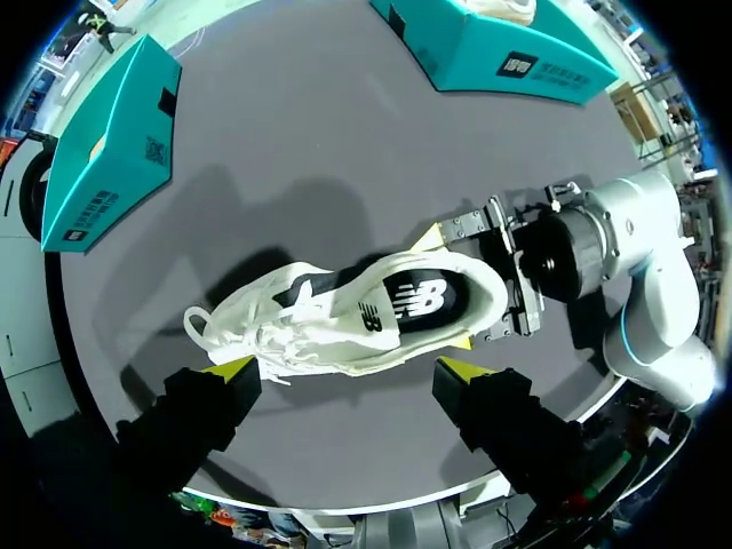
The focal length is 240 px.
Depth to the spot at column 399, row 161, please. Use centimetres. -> Approximately 25.3 cm.
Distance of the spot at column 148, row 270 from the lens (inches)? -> 10.8 in.
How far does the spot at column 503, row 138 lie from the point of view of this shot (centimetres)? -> The camera is 24.4 cm from the spot at column 503, row 138.
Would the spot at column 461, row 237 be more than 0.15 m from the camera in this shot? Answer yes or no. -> Yes
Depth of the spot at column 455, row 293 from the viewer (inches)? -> That's 8.4 in.
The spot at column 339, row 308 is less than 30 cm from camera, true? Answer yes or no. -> Yes
